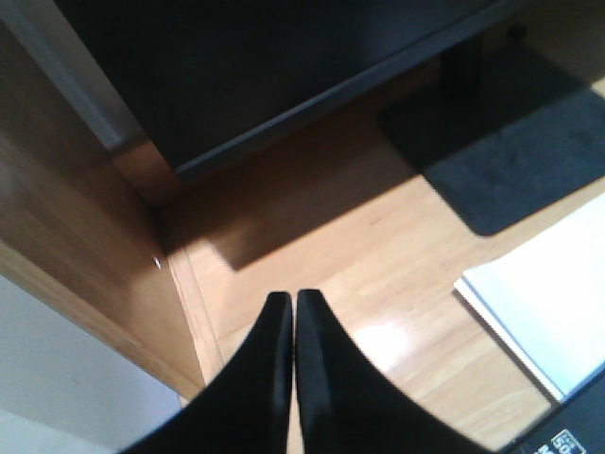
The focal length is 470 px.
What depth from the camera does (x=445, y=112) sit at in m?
0.462

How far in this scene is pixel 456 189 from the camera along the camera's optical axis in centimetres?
40.5

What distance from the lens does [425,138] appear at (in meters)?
0.448

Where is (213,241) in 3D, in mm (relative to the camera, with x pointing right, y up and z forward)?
(-74, -33, 460)

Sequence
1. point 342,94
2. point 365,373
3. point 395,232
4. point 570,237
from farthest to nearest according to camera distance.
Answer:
point 395,232 → point 570,237 → point 342,94 → point 365,373

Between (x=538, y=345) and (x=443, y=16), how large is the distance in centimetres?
21.7

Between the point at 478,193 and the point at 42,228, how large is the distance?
12.77 inches

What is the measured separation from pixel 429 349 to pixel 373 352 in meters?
0.040

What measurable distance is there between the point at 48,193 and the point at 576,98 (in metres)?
0.435

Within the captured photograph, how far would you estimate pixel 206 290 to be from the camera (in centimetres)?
42.9

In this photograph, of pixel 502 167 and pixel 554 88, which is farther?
pixel 554 88

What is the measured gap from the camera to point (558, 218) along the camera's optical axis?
1.199 feet

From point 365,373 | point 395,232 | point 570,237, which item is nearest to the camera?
point 365,373

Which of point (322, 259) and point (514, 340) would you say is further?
point (322, 259)

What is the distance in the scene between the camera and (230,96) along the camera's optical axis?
0.883 ft

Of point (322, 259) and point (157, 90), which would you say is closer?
point (157, 90)

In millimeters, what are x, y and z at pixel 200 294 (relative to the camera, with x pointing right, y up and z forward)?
(-80, -79, 428)

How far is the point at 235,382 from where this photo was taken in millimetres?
77

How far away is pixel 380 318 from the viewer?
1.188 feet

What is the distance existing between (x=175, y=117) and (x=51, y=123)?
0.445 feet

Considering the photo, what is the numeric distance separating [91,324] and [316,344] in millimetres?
211

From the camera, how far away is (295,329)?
10.1 cm

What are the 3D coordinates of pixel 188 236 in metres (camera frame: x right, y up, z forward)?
(-0.100, -0.029, 0.473)
